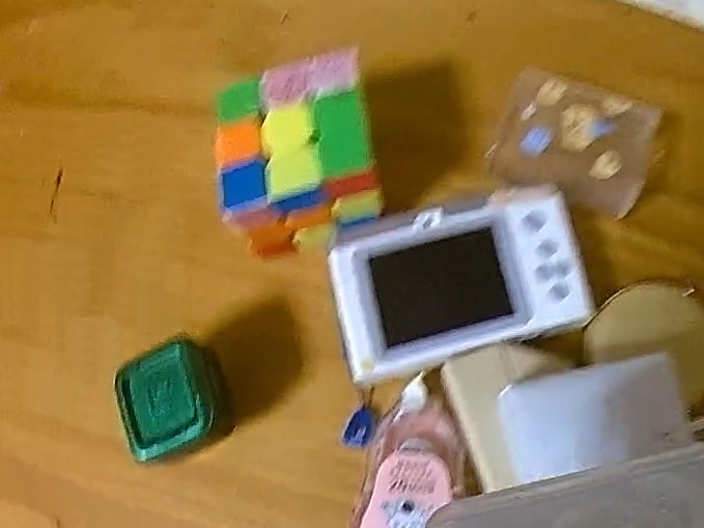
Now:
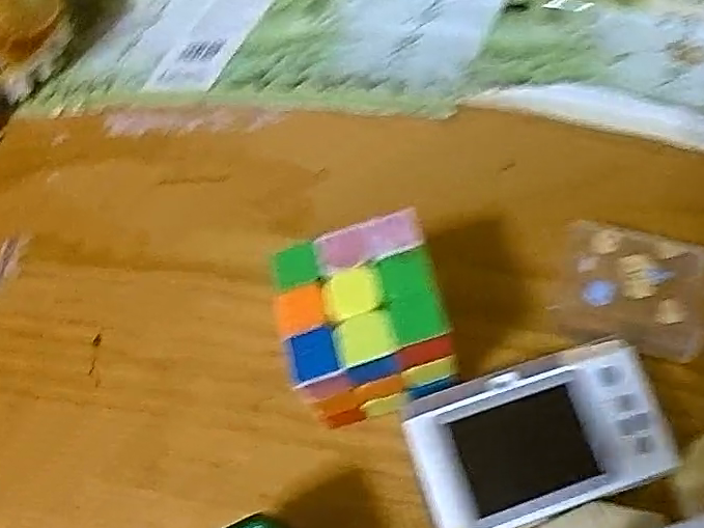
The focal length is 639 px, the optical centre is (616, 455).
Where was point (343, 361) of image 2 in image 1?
[271, 191]
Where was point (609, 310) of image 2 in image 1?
[544, 158]
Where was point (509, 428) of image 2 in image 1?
[428, 266]
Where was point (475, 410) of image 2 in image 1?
[397, 246]
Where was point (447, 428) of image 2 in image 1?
[367, 262]
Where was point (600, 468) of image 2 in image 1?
[513, 310]
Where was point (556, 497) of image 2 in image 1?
[464, 333]
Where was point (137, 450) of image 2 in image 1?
[85, 281]
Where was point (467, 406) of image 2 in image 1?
[388, 241]
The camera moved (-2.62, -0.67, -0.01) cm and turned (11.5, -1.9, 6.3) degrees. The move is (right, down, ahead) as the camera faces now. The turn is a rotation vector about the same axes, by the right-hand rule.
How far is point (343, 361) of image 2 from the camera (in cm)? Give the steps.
Match in image 1: (271, 191)
Lens distortion: too large to triangulate
Estimated depth ≈ 18.8 cm
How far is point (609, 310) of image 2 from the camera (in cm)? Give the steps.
Match in image 1: (544, 158)
Lens distortion: too large to triangulate
Estimated depth ≈ 23.6 cm
